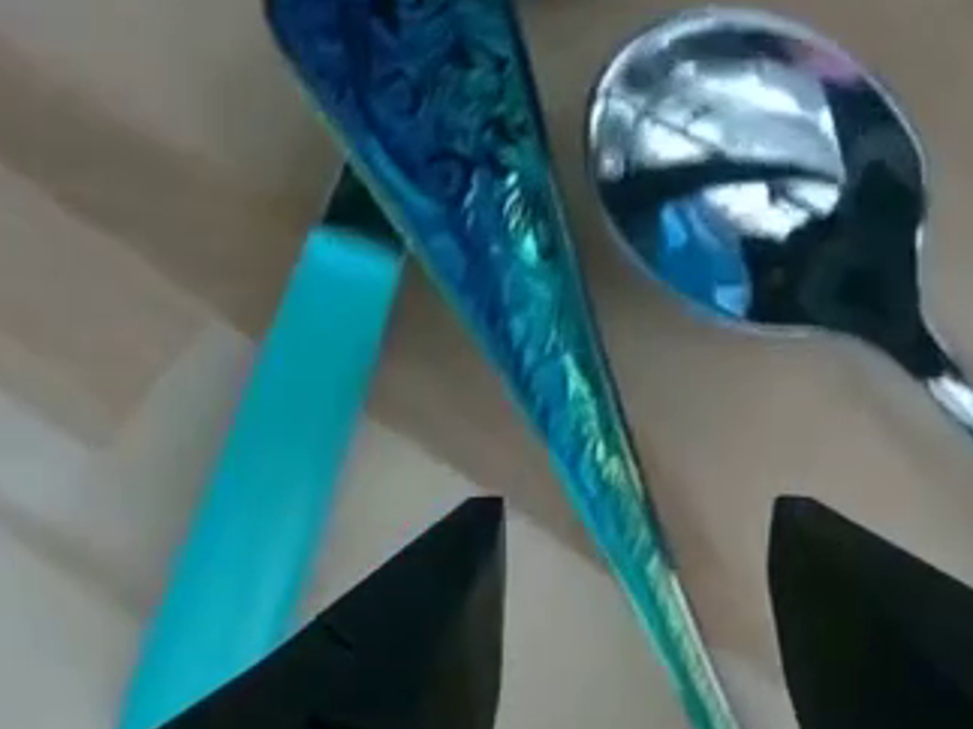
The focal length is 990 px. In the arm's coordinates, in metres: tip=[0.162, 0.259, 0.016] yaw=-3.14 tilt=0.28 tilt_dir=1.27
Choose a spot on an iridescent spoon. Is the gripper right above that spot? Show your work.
Iridescent spoon: at (396, 25)
Going straight down, the gripper lands at: (665, 481)
Gap right in the picture ≈ -0.025 m
Gap up in the picture ≈ 0.056 m
Picture right, in the arm's axes = (cos(yaw), sin(yaw)) = (cos(-3.14), sin(-3.14)) = (-1.000, -0.002)
Picture up, in the arm's axes = (-sin(yaw), cos(yaw)) = (0.002, -1.000)
Move = gap right × picture right + gap up × picture up = -0.025 × (-1.000, -0.002) + 0.056 × (0.002, -1.000) = (0.025, -0.056) m
Target = tip + move = (0.162, 0.259) + (0.025, -0.056) = (0.187, 0.203) m
Length of the move = √(0.025² + (-0.056)²) = 0.061 m
Lined up (within 0.02 m)? 0.061 ≥ 0.02, so no
